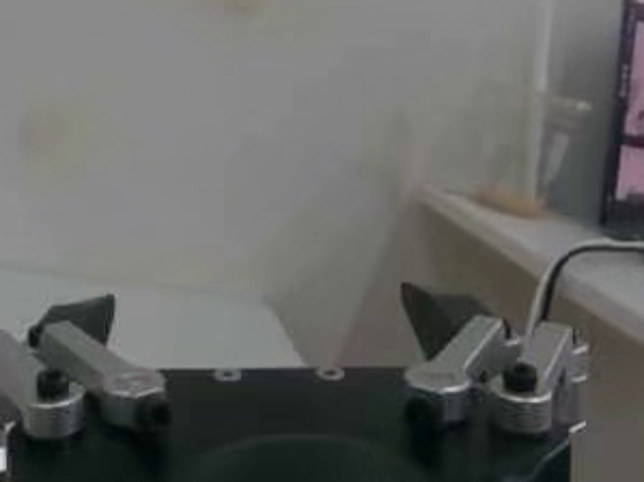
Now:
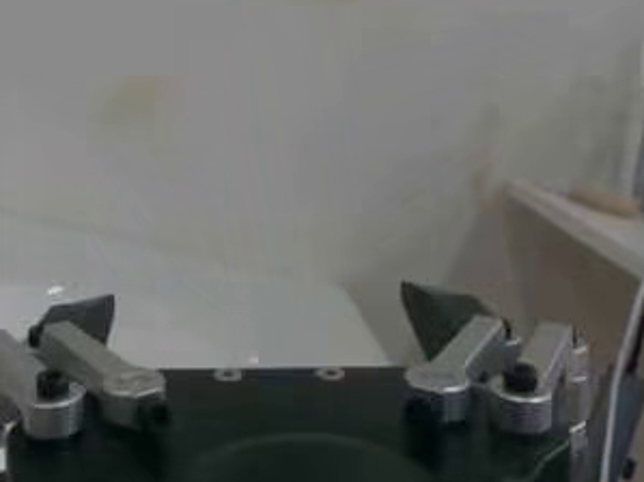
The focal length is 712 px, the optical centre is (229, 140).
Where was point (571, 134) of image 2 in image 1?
[477, 139]
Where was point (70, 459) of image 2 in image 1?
on the gripper
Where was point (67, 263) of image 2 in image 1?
out of view
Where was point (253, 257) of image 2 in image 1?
[173, 281]
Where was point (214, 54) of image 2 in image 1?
[120, 80]
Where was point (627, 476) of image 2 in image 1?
hidden
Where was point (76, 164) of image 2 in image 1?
out of view
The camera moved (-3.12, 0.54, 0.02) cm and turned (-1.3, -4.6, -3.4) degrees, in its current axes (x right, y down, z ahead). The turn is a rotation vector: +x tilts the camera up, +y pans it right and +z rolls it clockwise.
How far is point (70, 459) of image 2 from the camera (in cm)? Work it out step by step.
In image 1: it moves with the camera, so can't triangulate
Estimated depth ~ 13.6 cm
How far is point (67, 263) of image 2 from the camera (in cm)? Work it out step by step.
In image 1: out of view, so can't triangulate
Estimated depth ~ 63.2 cm
